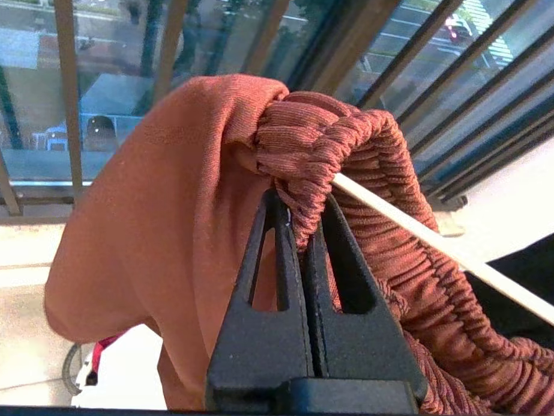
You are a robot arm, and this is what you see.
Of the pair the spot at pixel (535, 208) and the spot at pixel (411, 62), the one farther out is the spot at pixel (535, 208).
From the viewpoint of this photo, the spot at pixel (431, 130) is 1037 millimetres away.
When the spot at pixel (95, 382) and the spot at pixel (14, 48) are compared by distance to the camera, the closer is the spot at pixel (14, 48).
